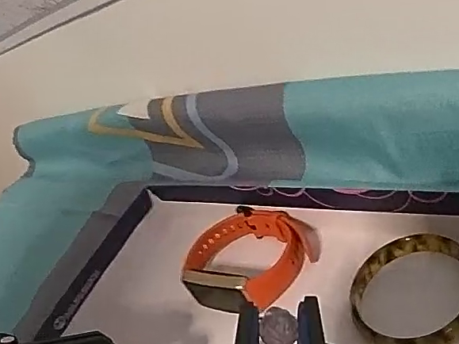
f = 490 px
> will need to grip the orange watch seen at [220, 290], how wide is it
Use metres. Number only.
0.067
